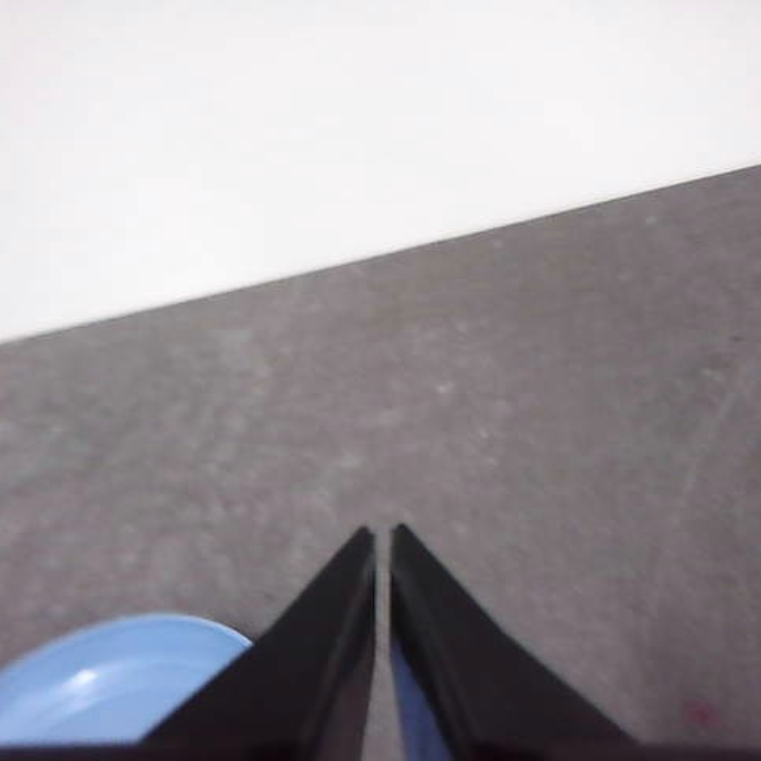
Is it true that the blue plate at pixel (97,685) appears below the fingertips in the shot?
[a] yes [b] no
a
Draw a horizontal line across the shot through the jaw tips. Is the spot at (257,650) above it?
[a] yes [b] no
b
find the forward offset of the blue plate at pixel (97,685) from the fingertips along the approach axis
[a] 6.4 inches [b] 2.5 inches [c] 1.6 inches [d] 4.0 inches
a
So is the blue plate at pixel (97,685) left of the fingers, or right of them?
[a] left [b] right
a
